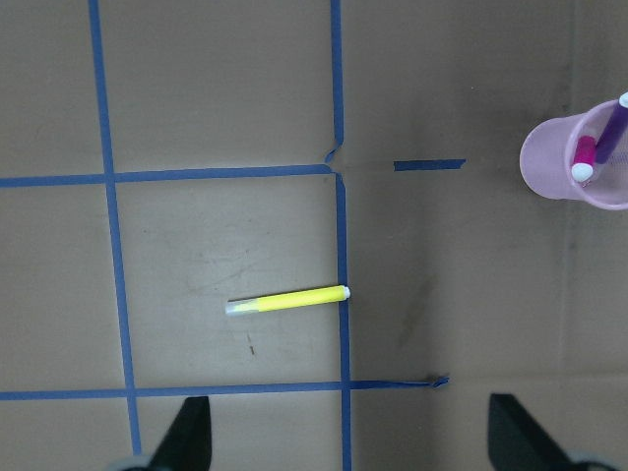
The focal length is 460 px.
distance from camera to the spot at <82, 204> in cm?

48

what is distance of the spot at <314, 259> to the camera
[cm]

49

I'd like the distance from the camera to the spot at <431, 147>. [cm]

47

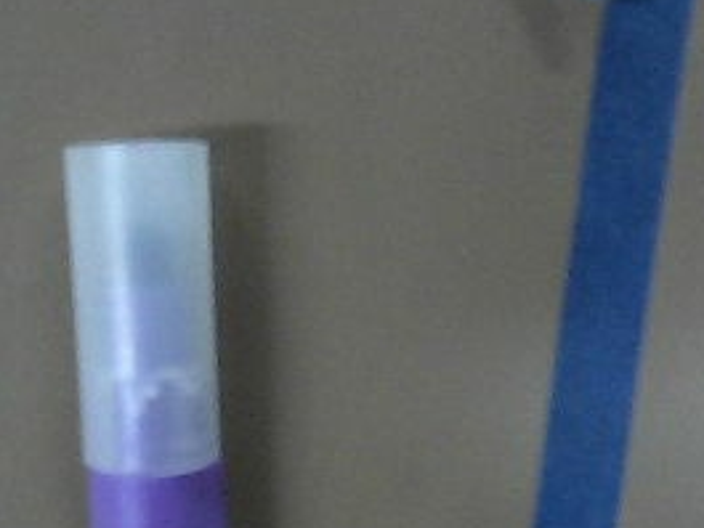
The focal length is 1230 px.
distance from camera to the spot at <144, 189> in cm?

13

what is distance of the spot at <434, 473> to the camera
[cm]

15

I'd like the distance from the camera to the spot at <243, 83>. [cm]

14

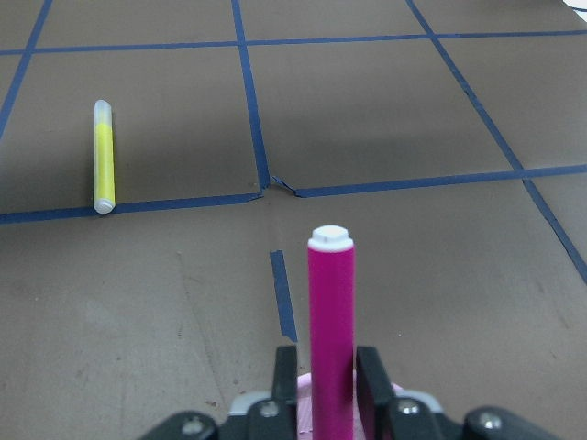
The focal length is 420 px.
distance from camera to the spot at <177, 388> in cm?

26

what is distance of the spot at <194, 60> to the camera
[cm]

48

I'd like the distance from the camera to the spot at <62, 120>. [cm]

41

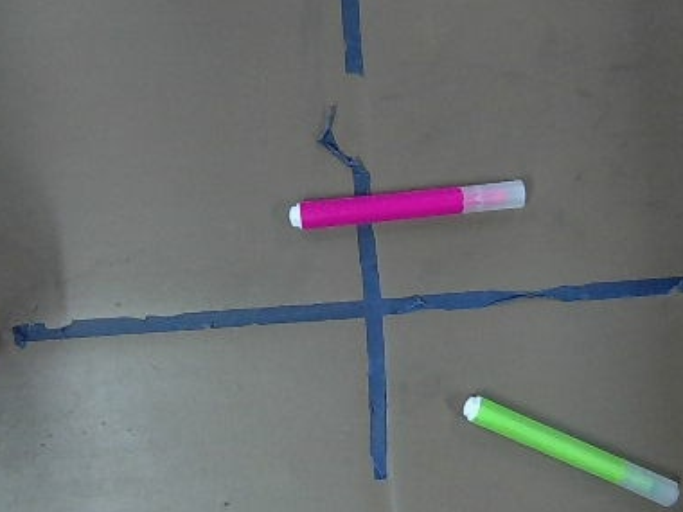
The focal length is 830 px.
distance from camera to the spot at <511, 417> in cm?

47

what is distance of the spot at <518, 232> to the camera
[cm]

48

I'd like the distance from the camera to the spot at <141, 56>. [cm]

48

